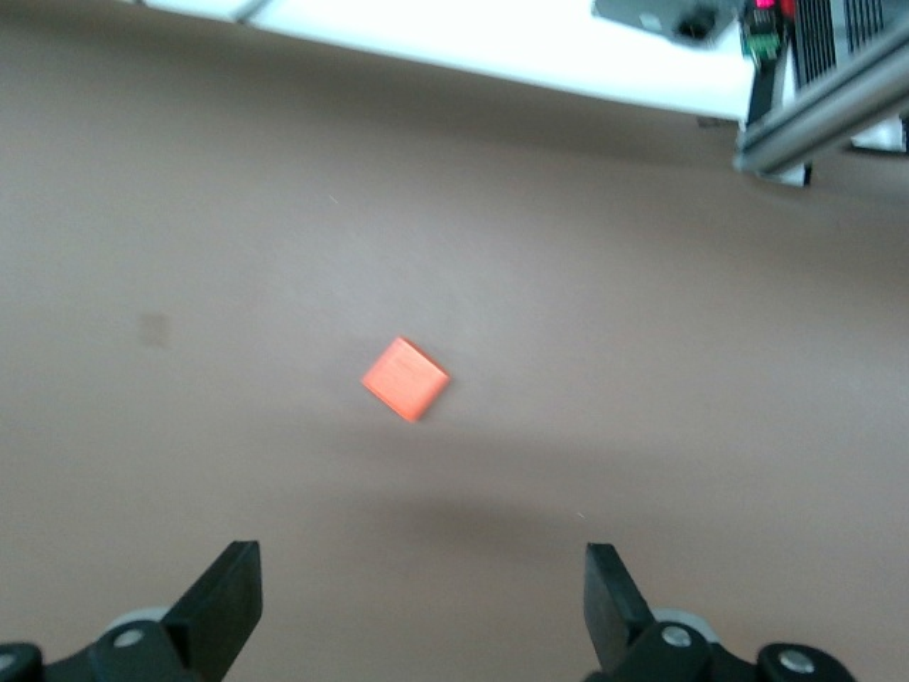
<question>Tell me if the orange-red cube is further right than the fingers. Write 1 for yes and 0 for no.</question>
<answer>0</answer>
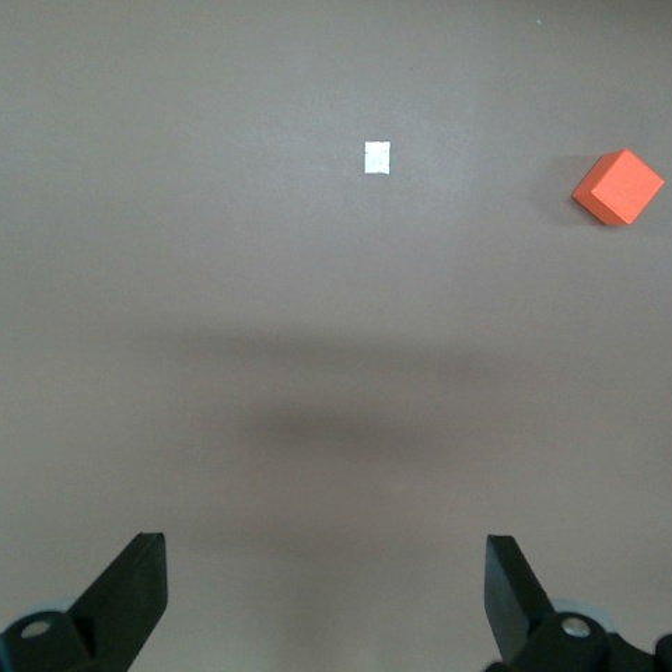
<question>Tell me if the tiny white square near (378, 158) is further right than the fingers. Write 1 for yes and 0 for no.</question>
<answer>1</answer>
